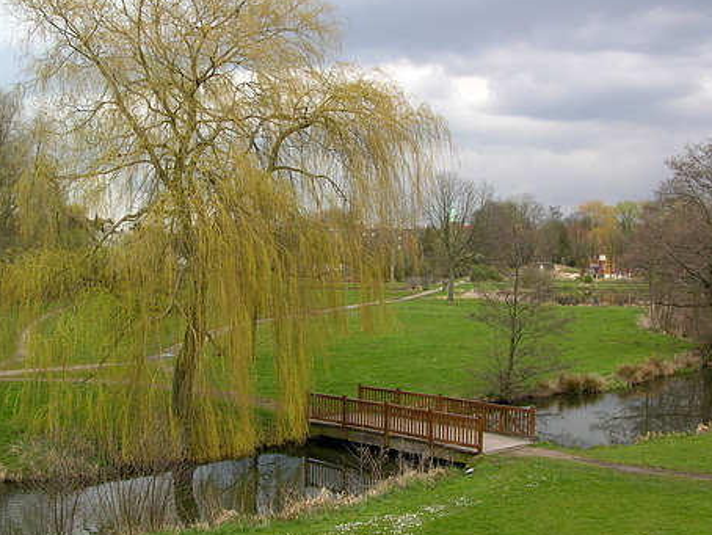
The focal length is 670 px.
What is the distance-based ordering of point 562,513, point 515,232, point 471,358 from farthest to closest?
point 471,358 → point 515,232 → point 562,513

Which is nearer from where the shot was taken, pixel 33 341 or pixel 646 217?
pixel 33 341

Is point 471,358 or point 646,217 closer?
point 471,358

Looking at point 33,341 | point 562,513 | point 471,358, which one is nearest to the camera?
point 562,513

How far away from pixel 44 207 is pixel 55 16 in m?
4.65

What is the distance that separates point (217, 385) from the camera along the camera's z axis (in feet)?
51.3

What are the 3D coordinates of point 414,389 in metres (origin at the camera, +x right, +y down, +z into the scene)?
(2.25, 4.75, 25.90)

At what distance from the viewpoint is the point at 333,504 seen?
13.1 metres

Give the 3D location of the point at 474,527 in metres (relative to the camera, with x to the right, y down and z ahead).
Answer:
(1.91, 4.23, 10.86)

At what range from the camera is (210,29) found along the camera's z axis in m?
16.0

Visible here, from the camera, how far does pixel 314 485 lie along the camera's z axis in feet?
54.4

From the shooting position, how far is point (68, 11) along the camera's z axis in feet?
50.8

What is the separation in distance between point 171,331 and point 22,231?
13.5 ft

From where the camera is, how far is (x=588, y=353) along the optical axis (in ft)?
116

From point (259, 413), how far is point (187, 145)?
8622 millimetres

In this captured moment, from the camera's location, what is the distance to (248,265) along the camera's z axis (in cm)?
1446

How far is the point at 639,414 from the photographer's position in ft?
84.7

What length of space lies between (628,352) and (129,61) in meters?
29.6

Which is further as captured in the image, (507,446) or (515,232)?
(515,232)

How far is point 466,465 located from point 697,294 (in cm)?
2468

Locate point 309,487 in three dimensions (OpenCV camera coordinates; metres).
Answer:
(-1.16, 5.50, 16.42)

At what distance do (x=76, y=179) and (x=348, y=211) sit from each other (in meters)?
6.44

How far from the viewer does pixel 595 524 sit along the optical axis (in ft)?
35.6
